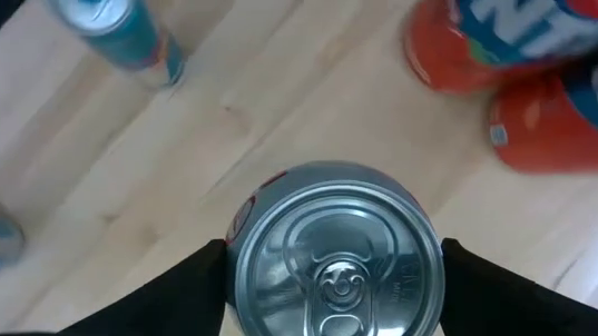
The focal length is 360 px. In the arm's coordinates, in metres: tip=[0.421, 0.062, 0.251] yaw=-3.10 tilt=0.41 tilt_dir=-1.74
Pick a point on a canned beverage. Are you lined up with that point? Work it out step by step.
Canned beverage: at (331, 333)
Where the gripper would land: (338, 259)
Gap right in the image ≈ -0.006 m
Gap up in the image ≈ -0.017 m
Image right, in the arm's axes = (cos(yaw), sin(yaw)) = (cos(-3.10), sin(-3.10)) = (-0.999, -0.042)
Image up, in the arm's axes = (-sin(yaw), cos(yaw)) = (0.042, -0.999)
Move = gap right × image right + gap up × image up = -0.006 × (-0.999, -0.042) + (-0.017) × (0.042, -0.999) = (0.005, 0.017) m
New position = tip + move = (0.421, 0.062) + (0.005, 0.017) = (0.426, 0.079) m
Length of the move = √(0.005² + 0.017²) = 0.018 m
Lined up (within 0.02 m)? 0.018 < 0.02, so yes
